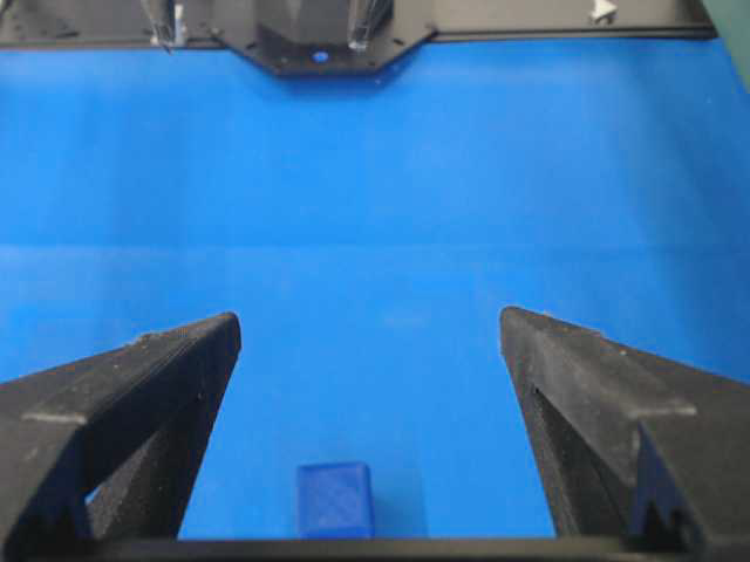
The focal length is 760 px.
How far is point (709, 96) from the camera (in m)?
0.637
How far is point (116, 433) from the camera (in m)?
0.100
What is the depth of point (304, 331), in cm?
48.7
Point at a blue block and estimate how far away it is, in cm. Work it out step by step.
Position in the image: (334, 497)
Edge pixels: (298, 500), (370, 500)
Size in pixels = 370 − 298 = 72 px
Actual size ≈ 3.6 cm
Distance from the camera = focal length × actual size / size in pixels = 760 × 3.6 / 72 = 38.0 cm
